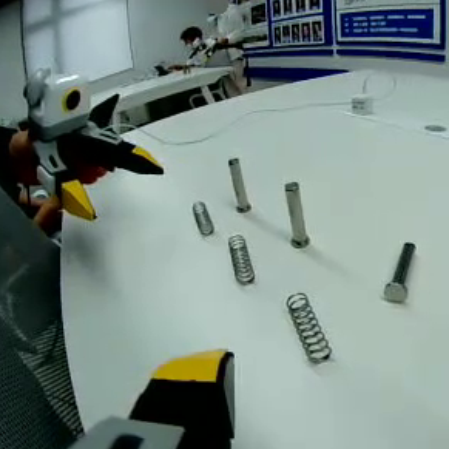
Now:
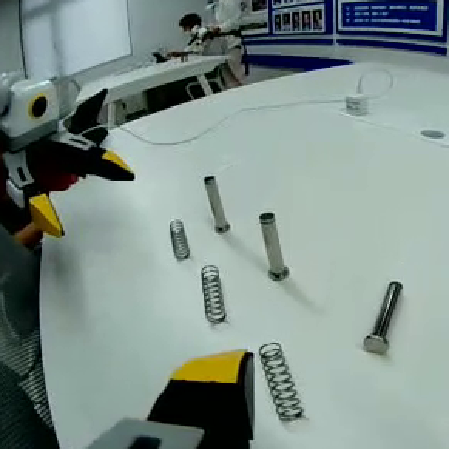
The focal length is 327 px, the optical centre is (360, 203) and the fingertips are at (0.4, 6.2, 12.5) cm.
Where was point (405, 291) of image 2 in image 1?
[418, 251]
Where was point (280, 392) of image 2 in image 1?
[307, 338]
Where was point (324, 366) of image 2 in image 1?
[348, 314]
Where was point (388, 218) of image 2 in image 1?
[398, 196]
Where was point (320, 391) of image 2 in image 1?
[345, 338]
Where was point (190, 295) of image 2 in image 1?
[217, 264]
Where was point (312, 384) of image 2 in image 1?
[337, 332]
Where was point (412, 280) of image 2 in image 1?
[424, 243]
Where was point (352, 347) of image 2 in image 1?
[373, 298]
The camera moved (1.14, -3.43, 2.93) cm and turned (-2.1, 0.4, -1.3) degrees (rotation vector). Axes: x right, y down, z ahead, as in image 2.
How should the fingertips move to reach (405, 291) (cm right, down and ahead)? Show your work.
Match in image 1: (418, 251)
Lens distortion: small
With the camera's turn undone = (418, 251) rotated by (2.1, -0.4, 1.3) degrees = (414, 240)
Disparity in y = 240 - 291 = -51 px
Pixels from centre = 240 - 203 = 37 px
Depth = (focal length × move down - pixels from centre × move ahead) / disparity = (327 × (-3.43) - 37 × 2.93) / (-51) = (-1121.61 - 108.41) / (-51) = -1230.02 / (-51) = 24.1 cm
Right of the camera ≈ 3.4 cm
Down from the camera ≈ 6.7 cm
Offset = (right, down, depth) - fingertips = (3.4, 6.7, 24.1) - (0.4, 6.2, 12.5) = (3.0, 0.5, 11.6) cm
Would closing now pinch that exact spot? no
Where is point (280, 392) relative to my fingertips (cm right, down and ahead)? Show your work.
Match in image 1: (307, 338)
Lens distortion: too large to triangulate
Estimated depth ≈ 16.8 cm
Right of the camera ≈ -4.8 cm
Down from the camera ≈ 11.3 cm
Offset = (right, down, depth) - fingertips = (-4.8, 11.3, 16.8) - (0.4, 6.2, 12.5) = (-5.2, 5.1, 4.3) cm
Would closing now pinch that exact spot? no
